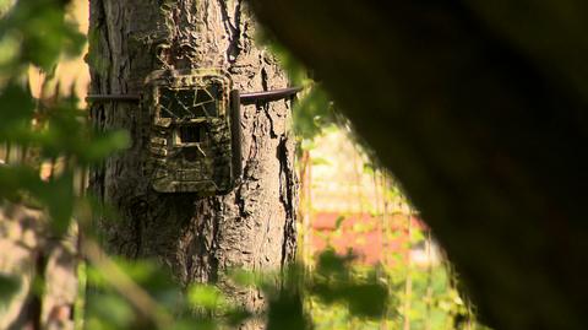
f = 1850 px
What would you say the width of the camouflage trail camera is?
Approx. 0.1 metres.
How far back from the lens is the metal mounting strap?
Approx. 2.0 metres.
In the actual world, the green leaf at (x=206, y=297) is how far from the metal mounting strap at (x=243, y=97)?
Approx. 0.8 metres.
